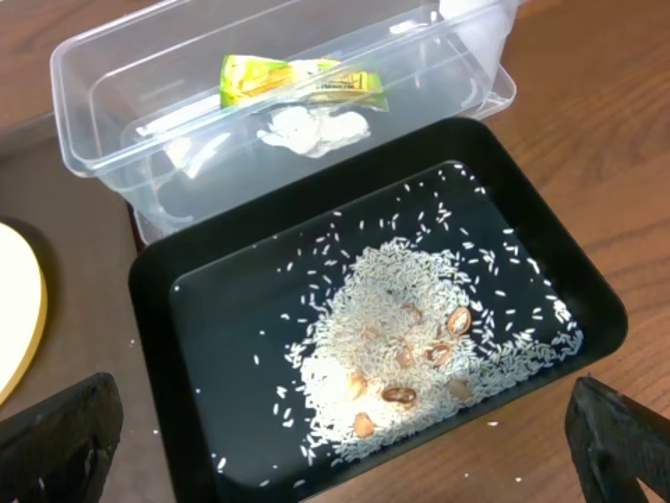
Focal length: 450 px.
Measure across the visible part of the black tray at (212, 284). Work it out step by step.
Actual size ≈ 27.1 cm
Opposite edges: (156, 402), (561, 226)
Size in the image = √((561 - 156)² + (402 - 226)²) = 442 px
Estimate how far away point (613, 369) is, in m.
0.271
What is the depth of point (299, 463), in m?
0.272
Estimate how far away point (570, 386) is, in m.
0.271
